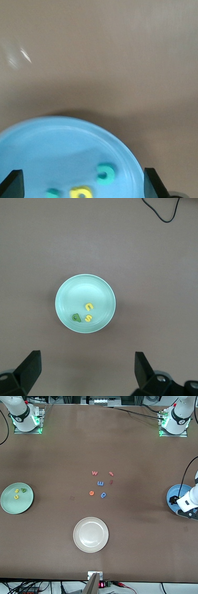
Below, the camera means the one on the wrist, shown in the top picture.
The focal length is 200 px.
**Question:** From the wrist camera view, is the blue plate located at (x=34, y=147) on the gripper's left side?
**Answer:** Yes

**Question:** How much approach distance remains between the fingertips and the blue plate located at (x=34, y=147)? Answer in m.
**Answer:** 0.073

